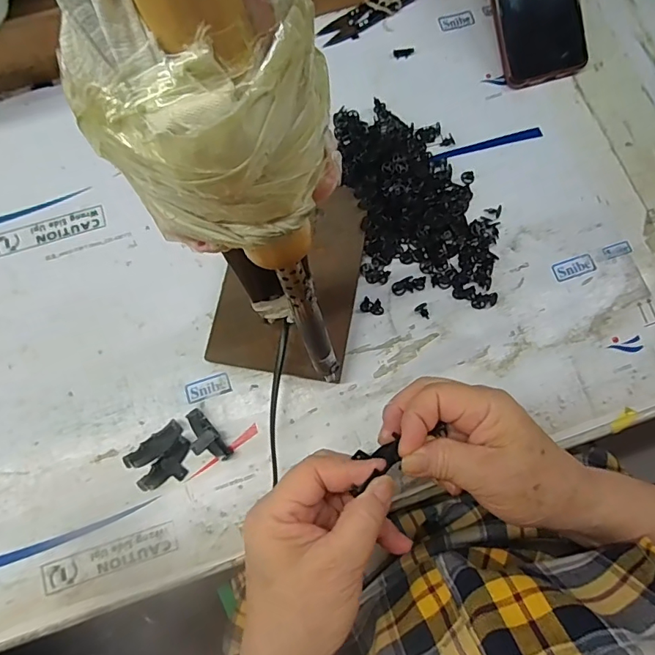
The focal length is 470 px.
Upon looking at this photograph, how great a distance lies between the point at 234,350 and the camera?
357 mm

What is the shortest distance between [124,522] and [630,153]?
496 millimetres

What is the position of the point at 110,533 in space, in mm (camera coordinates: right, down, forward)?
(-149, 143, 344)

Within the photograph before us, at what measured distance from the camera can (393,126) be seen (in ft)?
1.286

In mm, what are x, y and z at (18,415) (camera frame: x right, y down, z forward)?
(-225, 64, 363)

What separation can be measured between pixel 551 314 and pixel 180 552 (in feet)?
1.052

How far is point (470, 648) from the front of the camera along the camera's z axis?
223mm

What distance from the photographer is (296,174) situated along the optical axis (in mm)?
128

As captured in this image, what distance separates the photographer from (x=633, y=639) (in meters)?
0.192

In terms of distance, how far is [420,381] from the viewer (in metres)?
0.295

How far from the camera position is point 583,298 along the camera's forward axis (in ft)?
1.170

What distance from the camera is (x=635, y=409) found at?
0.337m

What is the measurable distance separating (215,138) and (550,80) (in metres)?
0.425

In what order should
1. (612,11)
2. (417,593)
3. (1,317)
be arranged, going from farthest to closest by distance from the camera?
(612,11) → (1,317) → (417,593)

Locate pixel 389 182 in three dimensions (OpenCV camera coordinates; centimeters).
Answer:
(5.0, -11.5, 36.8)

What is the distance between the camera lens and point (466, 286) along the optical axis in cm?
36.0

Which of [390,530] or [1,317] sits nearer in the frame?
[390,530]

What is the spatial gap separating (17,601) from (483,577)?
1.018ft

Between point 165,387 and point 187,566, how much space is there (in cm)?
12.4

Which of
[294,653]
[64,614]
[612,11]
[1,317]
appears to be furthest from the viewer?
[612,11]

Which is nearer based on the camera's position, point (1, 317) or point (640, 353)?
point (640, 353)

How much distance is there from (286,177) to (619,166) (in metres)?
0.381
